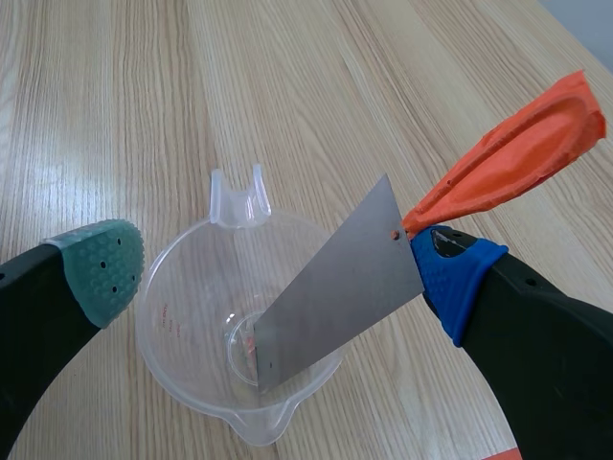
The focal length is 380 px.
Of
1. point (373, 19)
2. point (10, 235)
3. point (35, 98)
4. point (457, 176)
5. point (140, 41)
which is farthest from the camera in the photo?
point (373, 19)

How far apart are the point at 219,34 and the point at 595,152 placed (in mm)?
377

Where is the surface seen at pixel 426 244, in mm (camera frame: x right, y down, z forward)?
(32, 5, 106)

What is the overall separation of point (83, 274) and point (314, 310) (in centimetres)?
8.4

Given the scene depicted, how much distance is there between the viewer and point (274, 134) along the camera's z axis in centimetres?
32.5

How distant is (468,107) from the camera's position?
1.141 ft

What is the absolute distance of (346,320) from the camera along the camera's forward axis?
0.132 metres

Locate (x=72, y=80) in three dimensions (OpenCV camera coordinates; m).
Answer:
(-0.228, -0.140, 0.350)

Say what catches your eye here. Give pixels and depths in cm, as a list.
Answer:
- orange ribbon (517, 152): 8.9 cm
- grey metal plate (335, 293): 13.6 cm

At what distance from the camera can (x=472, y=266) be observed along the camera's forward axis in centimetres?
9.0

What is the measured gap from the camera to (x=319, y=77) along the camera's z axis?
14.30 inches

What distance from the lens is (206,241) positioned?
193 millimetres

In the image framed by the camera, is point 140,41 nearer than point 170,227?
No

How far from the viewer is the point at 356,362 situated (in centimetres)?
23.4

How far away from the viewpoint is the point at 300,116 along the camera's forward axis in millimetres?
337

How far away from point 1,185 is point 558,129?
14.40 inches

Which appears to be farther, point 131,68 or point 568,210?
point 131,68

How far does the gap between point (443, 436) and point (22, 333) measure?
21.7 cm
